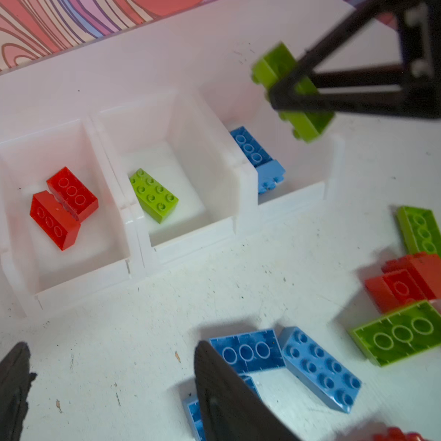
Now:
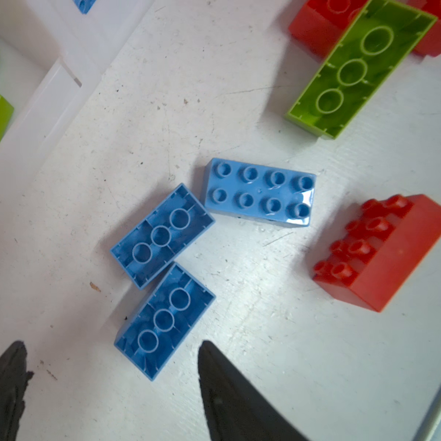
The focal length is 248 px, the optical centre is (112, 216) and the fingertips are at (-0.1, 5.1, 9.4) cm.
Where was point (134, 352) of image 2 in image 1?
[196, 421]
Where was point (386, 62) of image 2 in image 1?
[425, 341]
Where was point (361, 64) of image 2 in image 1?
[409, 332]
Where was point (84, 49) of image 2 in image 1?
[247, 219]
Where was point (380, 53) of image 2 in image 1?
[423, 334]
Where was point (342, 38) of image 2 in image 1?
[401, 310]
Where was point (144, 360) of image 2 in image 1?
[198, 432]
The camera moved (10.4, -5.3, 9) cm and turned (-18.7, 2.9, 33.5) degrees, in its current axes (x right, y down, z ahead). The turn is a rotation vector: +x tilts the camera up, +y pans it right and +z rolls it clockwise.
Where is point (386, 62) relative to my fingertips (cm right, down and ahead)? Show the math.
Match in image 1: (425, 341)
Lens distortion: small, but non-square pixels can throw off triangulation
Depth by eye ≈ 14.1 cm
Right of the camera ≈ 15.7 cm
Down from the camera ≈ -8.2 cm
From the fingertips = (right, down, depth) − fingertips = (15.7, -8.2, 14.1) − (-0.1, 5.1, 9.4) = (15.8, -13.3, 4.7) cm
Between the fingers? no
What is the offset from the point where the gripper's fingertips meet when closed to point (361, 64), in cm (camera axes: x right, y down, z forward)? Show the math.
Match in image 1: (409, 332)
Lens distortion: small
Without the rotation = (409, 332) rotated by (18.7, -2.9, -33.5) degrees = (376, 78)
Shift in x = 376 − 361 = 15 px
Pixels from centre = 376 − 112 = 264 px
Depth = (focal length × move right − pixels from centre × move ahead) ÷ shift = (248 × 10.4 − 264 × 9) ÷ 15 = (2579.2 − 2376) ÷ 15 = 203.2 ÷ 15 = 13.5 cm
Right of the camera ≈ 13.6 cm
Down from the camera ≈ -7.7 cm
From the fingertips = (right, down, depth) − fingertips = (13.6, -7.7, 13.5) − (-0.1, 5.1, 9.4) = (13.7, -12.8, 4.1) cm
Between the fingers? no
